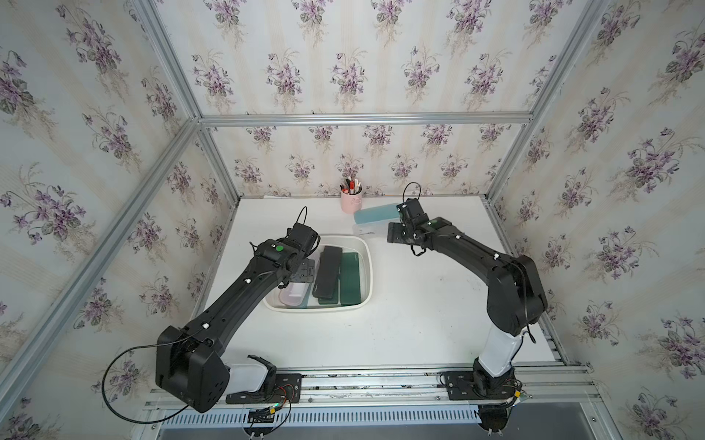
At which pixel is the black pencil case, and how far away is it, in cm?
(327, 273), 92.8 cm
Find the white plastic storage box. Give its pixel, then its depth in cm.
(343, 268), 97.4 cm
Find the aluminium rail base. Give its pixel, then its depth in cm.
(332, 398), 73.4 cm
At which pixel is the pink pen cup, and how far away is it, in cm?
(350, 203), 111.6 cm
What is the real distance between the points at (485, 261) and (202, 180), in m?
1.00
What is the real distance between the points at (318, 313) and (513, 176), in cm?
96.8
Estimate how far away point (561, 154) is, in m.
0.87
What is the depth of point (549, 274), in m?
0.93
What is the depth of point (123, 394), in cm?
66.4
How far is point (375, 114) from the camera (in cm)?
98.3
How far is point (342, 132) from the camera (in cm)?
103.4
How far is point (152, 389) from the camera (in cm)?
74.8
